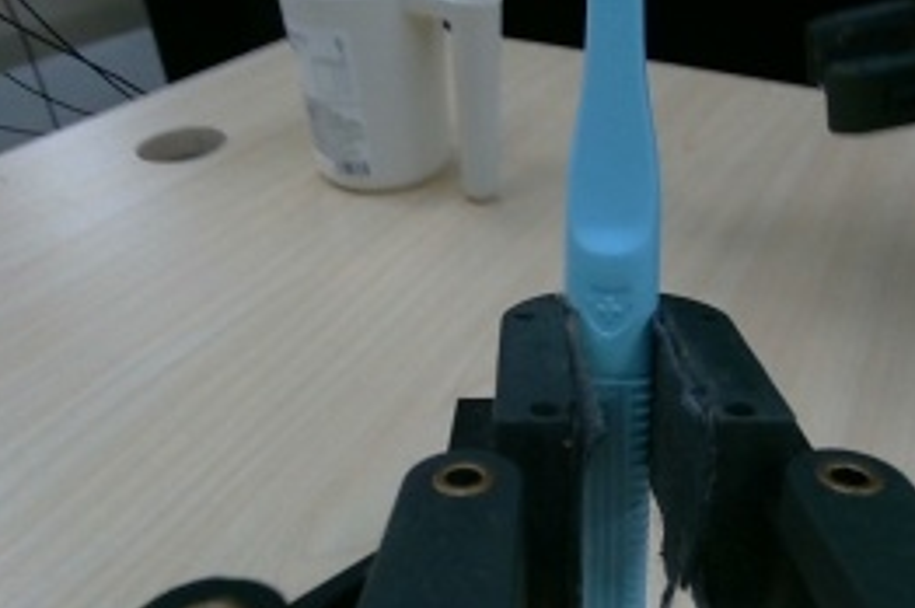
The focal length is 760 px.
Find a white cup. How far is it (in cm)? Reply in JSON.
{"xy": [371, 5], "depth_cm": 32.6}
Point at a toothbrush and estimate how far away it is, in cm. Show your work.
Position in the image: (612, 249)
Endpoints: (566, 303), (653, 304)
Size in the image = sqrt((653 - 566)^2 + (304 - 303)^2) = 87 px
Real size ≈ 1.0 cm
Distance = focal length * real size / size in the image = 760 * 1.0 / 87 = 8.7 cm
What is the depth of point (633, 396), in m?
0.09
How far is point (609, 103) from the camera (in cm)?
8.3
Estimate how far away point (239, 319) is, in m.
0.30
